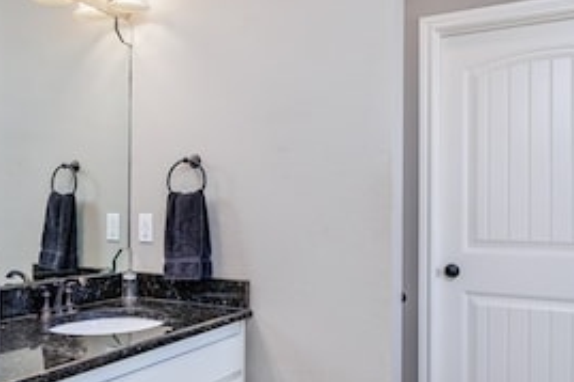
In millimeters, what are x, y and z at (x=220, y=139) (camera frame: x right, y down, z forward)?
(-260, -187, 2189)

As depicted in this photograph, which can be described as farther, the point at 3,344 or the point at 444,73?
the point at 444,73

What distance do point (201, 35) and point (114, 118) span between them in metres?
0.48

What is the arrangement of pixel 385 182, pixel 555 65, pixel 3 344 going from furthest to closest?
pixel 555 65 > pixel 385 182 > pixel 3 344

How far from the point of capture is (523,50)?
2.79 meters

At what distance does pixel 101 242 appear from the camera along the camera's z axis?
7.44 feet

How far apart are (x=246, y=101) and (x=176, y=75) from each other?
1.10 ft

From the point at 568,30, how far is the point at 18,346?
99.1 inches

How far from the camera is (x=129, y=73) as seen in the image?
92.6 inches

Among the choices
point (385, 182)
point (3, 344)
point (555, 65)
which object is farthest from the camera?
point (555, 65)

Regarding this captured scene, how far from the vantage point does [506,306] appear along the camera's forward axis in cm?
281

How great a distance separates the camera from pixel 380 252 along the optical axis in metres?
1.95

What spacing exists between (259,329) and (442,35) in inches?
65.9

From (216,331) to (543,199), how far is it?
162 centimetres

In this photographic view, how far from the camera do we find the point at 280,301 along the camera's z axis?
6.86 ft

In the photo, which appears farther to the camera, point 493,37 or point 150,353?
point 493,37

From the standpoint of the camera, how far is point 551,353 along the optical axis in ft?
8.99

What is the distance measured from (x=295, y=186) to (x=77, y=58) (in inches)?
39.4

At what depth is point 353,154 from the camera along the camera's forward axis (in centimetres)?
199

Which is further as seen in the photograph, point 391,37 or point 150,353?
point 391,37

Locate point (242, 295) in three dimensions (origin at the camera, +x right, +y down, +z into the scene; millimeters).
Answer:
(-176, 381, 2130)

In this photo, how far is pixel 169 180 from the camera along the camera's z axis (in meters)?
2.28

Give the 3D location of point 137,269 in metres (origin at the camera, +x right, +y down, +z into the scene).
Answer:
(-0.61, 0.32, 2.32)
